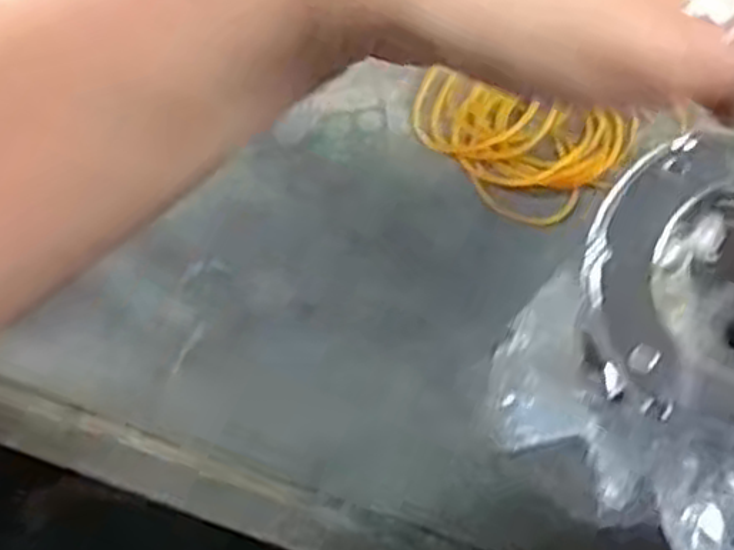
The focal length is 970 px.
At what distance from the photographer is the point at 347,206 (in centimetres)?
38.8

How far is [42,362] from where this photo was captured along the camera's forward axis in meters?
0.376

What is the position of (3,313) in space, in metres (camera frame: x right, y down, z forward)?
(-0.076, 0.006, 0.235)

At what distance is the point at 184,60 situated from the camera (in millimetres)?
190

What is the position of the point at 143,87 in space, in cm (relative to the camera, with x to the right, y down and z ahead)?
(-4.1, -3.6, 19.3)

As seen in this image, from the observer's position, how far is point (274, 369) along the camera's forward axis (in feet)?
1.211

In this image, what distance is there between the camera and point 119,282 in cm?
38.8

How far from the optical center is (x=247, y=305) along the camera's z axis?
15.04 inches

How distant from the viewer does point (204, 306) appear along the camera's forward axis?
0.384 m

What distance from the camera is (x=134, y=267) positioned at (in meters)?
0.388

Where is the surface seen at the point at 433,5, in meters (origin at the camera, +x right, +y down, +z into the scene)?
(0.011, -0.047, 0.165)

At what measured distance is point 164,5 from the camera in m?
0.179

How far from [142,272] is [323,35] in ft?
0.732

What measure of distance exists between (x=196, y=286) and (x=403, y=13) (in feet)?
0.762

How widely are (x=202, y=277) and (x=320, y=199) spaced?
0.051 metres
